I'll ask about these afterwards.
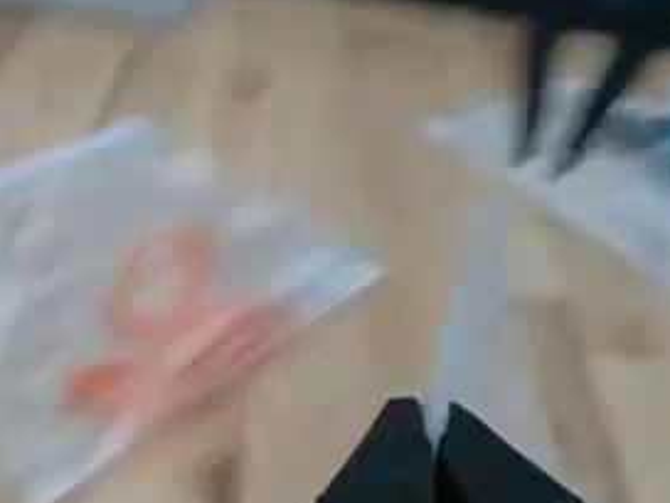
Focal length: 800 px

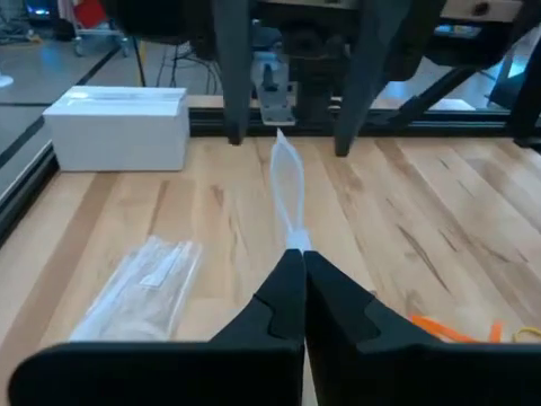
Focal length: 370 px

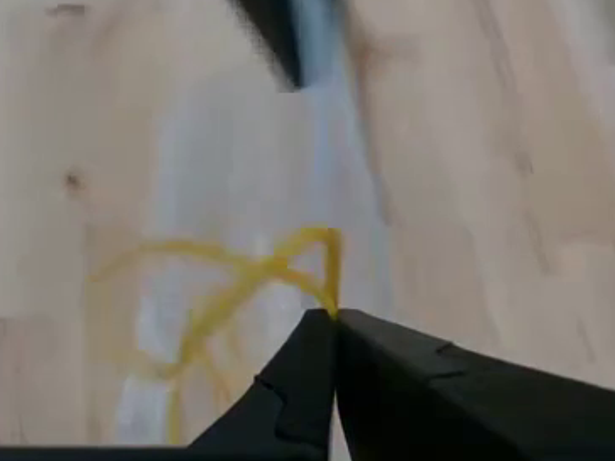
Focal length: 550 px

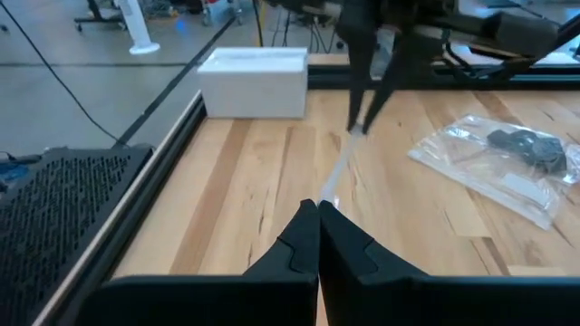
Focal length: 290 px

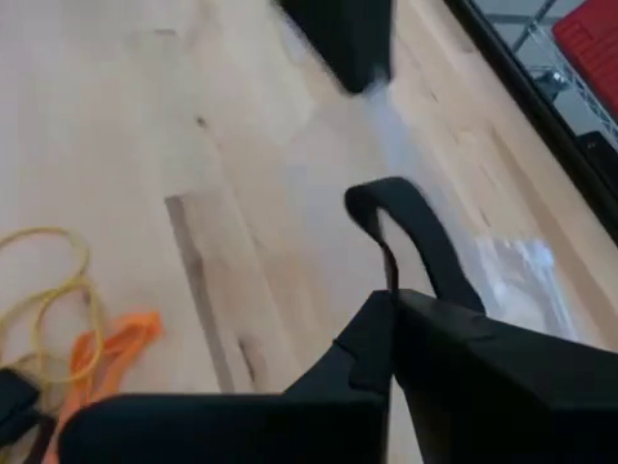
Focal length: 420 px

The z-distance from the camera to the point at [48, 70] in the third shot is twenty-five centimetres.
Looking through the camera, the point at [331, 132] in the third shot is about twenty-seven centimetres away.
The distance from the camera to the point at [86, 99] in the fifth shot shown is thirty centimetres.
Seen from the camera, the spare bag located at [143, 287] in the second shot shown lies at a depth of thirty-two centimetres.
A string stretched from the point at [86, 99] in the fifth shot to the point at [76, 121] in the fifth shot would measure two centimetres.
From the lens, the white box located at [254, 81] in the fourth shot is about forty-three centimetres away.
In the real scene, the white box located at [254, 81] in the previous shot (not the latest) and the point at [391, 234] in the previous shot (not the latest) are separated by twenty-eight centimetres, point to point.
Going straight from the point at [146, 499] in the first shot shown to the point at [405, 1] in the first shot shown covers forty-five centimetres.
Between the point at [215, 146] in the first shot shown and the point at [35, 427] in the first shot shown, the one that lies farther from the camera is the point at [215, 146] in the first shot shown.
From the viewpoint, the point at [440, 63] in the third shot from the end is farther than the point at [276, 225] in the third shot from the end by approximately five centimetres.
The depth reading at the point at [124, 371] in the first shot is twenty-seven centimetres.
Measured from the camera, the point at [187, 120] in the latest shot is thirty-one centimetres away.
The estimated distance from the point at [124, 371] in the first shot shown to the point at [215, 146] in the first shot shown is fifteen centimetres.
